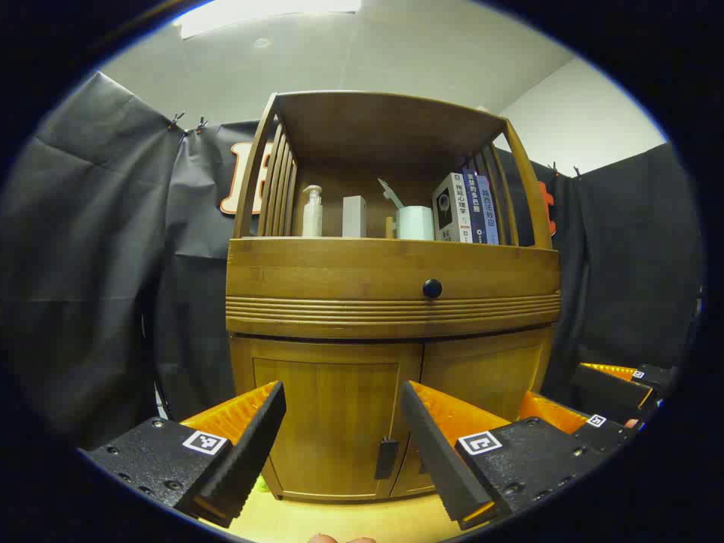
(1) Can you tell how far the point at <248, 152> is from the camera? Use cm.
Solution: Roughly 68.0 cm
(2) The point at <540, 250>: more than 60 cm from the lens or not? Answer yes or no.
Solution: No
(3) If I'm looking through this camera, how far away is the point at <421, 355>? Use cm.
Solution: Roughly 31.7 cm
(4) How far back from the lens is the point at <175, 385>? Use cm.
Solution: Roughly 48.1 cm
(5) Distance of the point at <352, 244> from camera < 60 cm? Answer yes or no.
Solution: Yes
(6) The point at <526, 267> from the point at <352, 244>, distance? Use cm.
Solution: Roughly 25.4 cm
